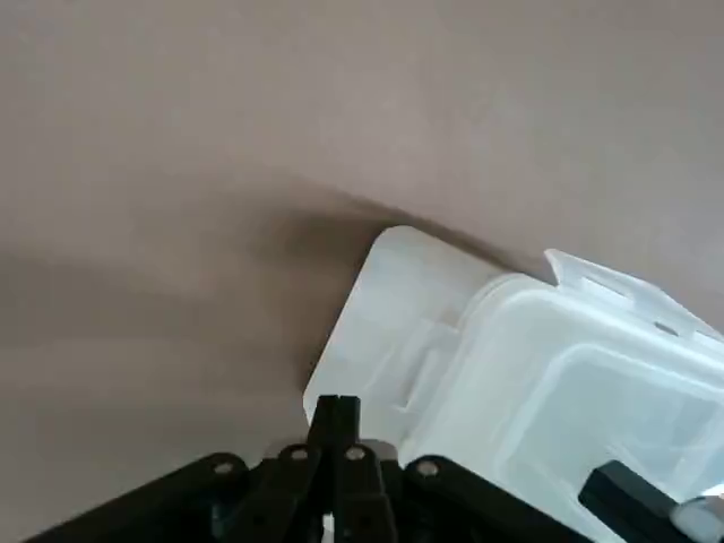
does the spot at pixel <631, 370> sit closer to the lens than the spot at pixel <39, 354> does -> Yes.
Estimate depth: the spot at pixel <151, 238>. Answer in a sentence. -> It's roughly 20.9 centimetres from the lens.
which of the spot at pixel <572, 17> and the spot at pixel <617, 215> does the camera see from farther away
Answer in a sentence. -> It would be the spot at pixel <617, 215>.
Find the distance between the spot at pixel <437, 134> and the camera. Answer in a sentence. -> I'd estimate 24.4 centimetres.
